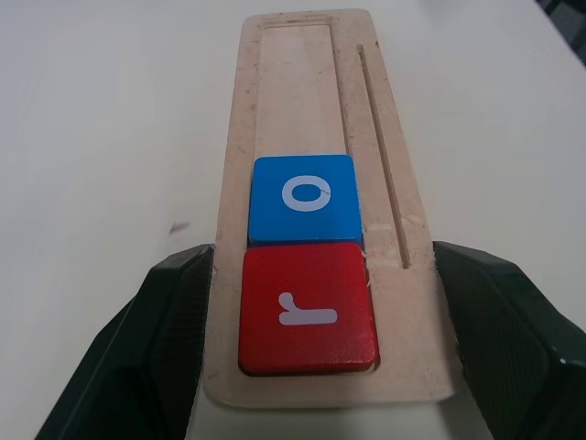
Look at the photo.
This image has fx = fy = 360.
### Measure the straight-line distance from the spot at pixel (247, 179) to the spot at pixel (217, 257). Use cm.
2.6 cm

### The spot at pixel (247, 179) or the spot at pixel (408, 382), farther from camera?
the spot at pixel (247, 179)

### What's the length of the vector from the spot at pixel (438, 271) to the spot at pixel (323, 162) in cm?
4.2 cm

